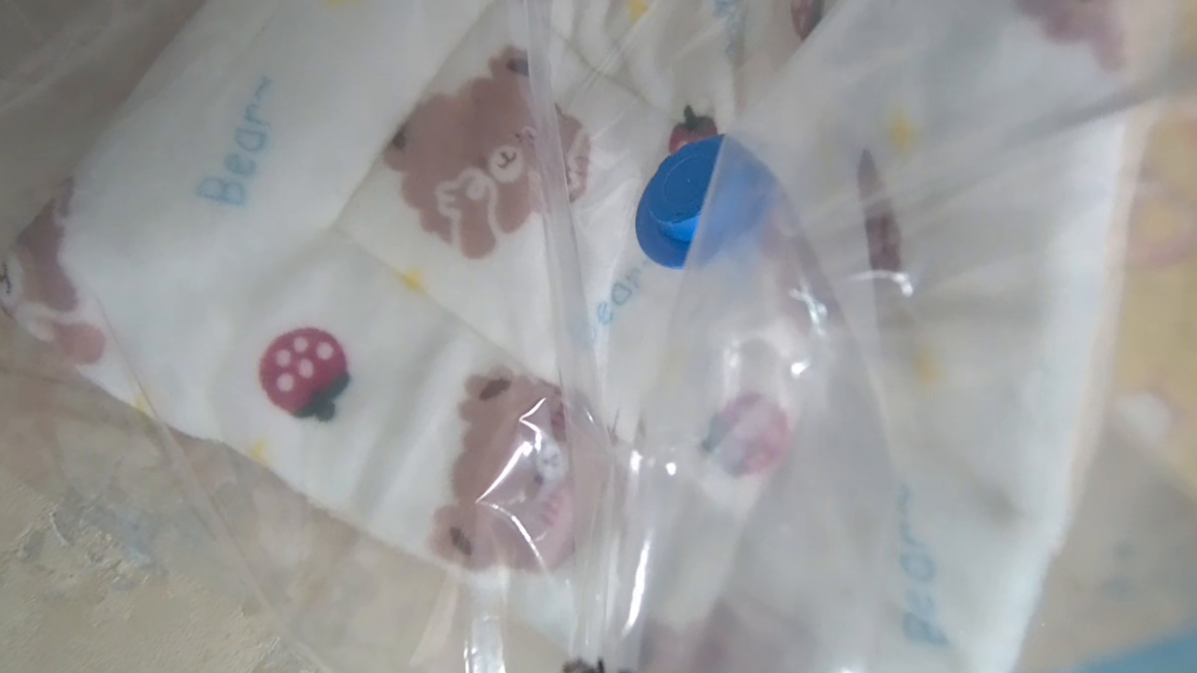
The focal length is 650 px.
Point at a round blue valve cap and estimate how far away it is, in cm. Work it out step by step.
Location: (681, 210)
Opposite edges: (654, 262), (690, 143)
Size in pixels = sqrt((690 - 654)^2 + (262 - 143)^2) = 124 px
Real size ≈ 5.0 cm
Distance from the camera = focal length * real size / size in pixels = 650 * 5.0 / 124 = 26.2 cm
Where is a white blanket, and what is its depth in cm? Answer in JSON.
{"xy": [332, 249], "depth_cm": 26.2}
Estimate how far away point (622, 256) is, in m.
0.277
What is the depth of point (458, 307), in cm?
26.6
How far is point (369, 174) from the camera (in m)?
0.266
